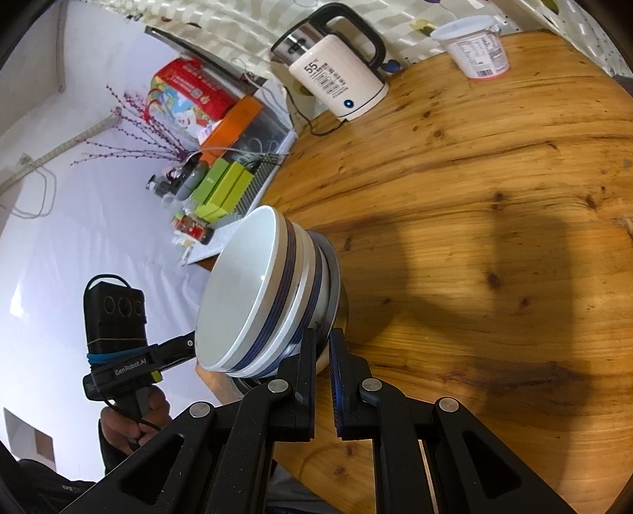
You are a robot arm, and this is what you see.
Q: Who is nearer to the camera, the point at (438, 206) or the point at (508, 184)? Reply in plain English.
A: The closer one is the point at (508, 184).
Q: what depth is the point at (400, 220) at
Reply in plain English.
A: Depth: 24.4 centimetres.
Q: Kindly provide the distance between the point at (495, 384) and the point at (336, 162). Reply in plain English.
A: Looks like 39.6 centimetres.
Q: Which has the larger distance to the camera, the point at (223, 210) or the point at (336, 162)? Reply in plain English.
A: The point at (223, 210), by depth.
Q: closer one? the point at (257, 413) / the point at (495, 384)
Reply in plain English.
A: the point at (257, 413)
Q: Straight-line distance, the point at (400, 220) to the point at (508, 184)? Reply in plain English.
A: About 11.7 centimetres.
